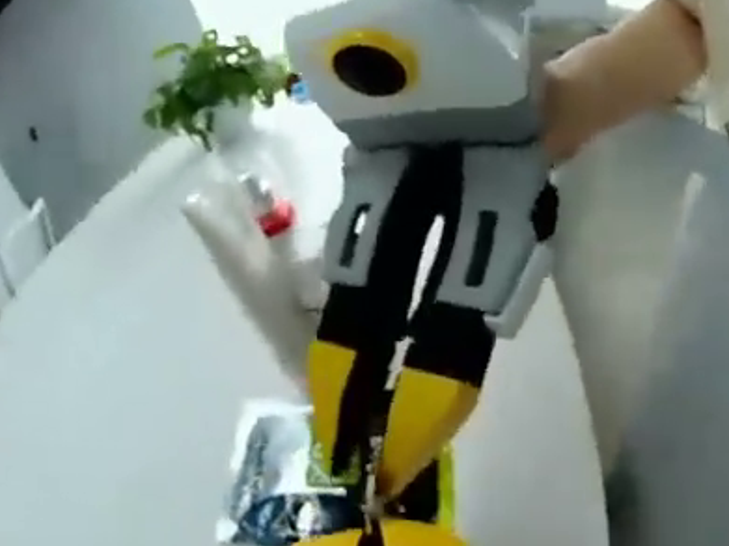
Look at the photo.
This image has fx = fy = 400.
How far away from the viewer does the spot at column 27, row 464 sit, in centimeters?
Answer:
That's 30.3 centimeters.
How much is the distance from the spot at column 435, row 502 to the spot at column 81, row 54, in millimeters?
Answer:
I get 3121 millimeters.
